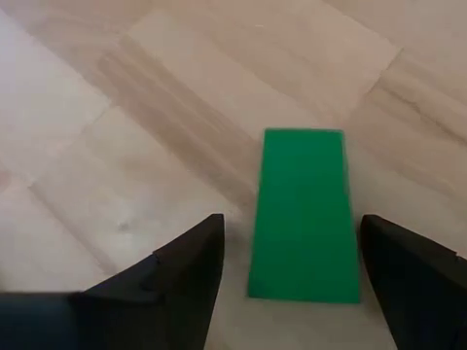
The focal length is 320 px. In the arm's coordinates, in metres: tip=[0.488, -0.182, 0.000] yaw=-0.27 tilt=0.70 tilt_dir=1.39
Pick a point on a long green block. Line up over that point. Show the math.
Long green block: at (303, 194)
Going straight down, the gripper lands at: (296, 232)
Error right in the image ≈ 0.002 m
Error up in the image ≈ 0.010 m
Image right, in the arm's axes = (cos(yaw), sin(yaw)) = (cos(-0.27), sin(-0.27)) = (0.964, -0.267)
Image up, in the arm's axes = (-sin(yaw), cos(yaw)) = (0.267, 0.964)
Move = error right × image right + error up × image up = 0.002 × (0.964, -0.267) + 0.010 × (0.267, 0.964) = (0.005, 0.009) m
Target = tip + move = (0.488, -0.182) + (0.005, 0.009) = (0.493, -0.173) m
Distance to move = √(0.005² + 0.009²) = 0.010 m
Lined up before moving (within 0.02 m)? 0.010 < 0.02, so yes
